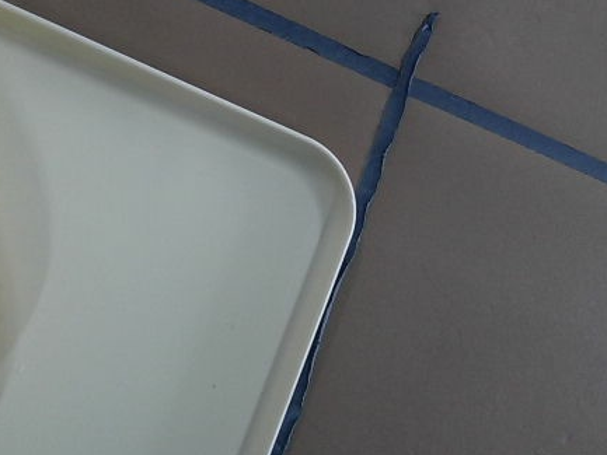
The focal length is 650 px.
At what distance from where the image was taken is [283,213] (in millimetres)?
299

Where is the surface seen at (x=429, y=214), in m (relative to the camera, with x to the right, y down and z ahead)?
(0.061, -0.006, 0.320)

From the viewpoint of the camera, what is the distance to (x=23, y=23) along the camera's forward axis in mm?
268

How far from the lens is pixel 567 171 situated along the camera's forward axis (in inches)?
13.37

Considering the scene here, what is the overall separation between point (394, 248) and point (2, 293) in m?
0.18

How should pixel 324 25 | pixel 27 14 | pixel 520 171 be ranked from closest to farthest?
pixel 27 14
pixel 324 25
pixel 520 171

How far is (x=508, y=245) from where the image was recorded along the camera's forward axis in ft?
1.08

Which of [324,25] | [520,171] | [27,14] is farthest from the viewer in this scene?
[520,171]

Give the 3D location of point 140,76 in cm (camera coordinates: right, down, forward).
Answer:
(-7.1, -6.6, 28.1)

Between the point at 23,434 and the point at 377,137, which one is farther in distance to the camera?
the point at 377,137

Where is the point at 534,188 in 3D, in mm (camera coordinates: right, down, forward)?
(117, -20, 335)

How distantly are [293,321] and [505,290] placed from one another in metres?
0.11

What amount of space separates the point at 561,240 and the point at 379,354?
11.3 centimetres

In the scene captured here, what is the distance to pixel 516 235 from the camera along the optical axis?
0.33 meters

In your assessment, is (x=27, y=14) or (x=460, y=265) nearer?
(x=27, y=14)

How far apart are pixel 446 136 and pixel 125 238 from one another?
16.1 cm

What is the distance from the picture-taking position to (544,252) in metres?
0.34

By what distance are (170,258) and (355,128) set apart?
10.6 cm

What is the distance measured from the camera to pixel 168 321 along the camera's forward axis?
0.28 metres

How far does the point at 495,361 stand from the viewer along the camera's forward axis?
32.7cm

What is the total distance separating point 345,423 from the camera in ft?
1.01

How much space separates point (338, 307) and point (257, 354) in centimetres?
4.4
